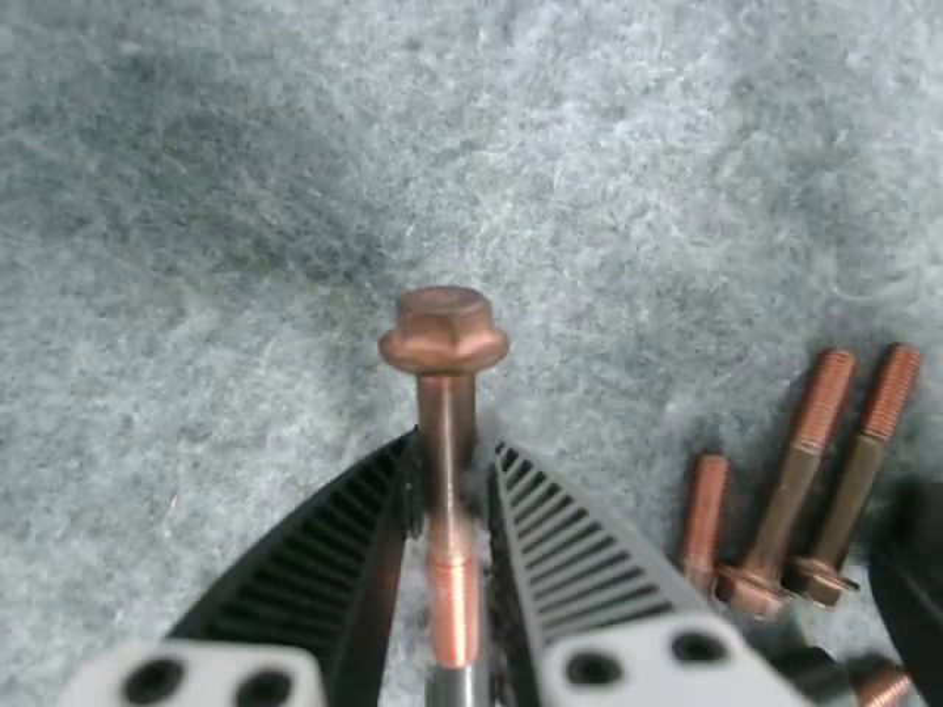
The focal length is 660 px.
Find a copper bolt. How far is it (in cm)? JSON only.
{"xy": [819, 581], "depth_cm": 16.7}
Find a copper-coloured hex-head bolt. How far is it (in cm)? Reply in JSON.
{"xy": [889, 681], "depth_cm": 17.9}
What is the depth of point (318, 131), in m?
0.164
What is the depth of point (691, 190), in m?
0.174
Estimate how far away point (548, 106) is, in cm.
16.9
